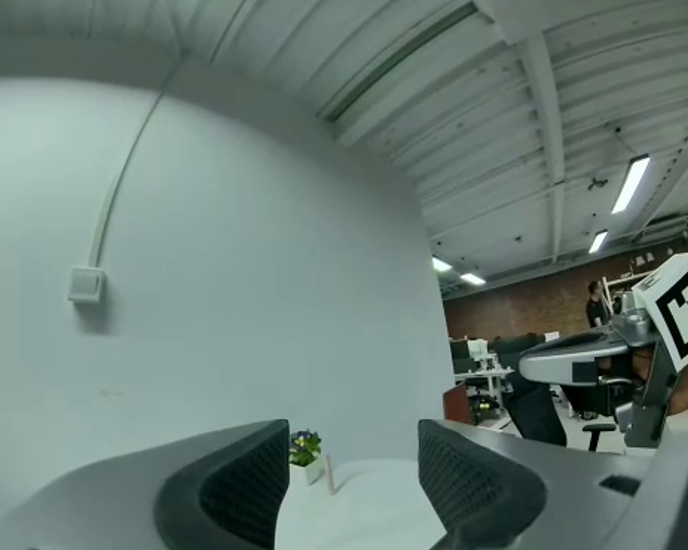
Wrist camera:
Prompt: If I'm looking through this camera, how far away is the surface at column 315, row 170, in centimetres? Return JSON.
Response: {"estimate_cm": 116.7}

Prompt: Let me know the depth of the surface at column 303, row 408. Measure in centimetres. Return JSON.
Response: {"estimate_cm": 69.7}

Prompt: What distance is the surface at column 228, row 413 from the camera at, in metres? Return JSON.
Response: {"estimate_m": 0.541}

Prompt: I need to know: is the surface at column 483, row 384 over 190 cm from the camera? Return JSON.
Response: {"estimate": true}

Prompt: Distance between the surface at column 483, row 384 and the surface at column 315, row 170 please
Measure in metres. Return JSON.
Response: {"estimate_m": 3.697}

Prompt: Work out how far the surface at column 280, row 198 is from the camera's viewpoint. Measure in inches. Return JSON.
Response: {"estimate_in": 37.4}

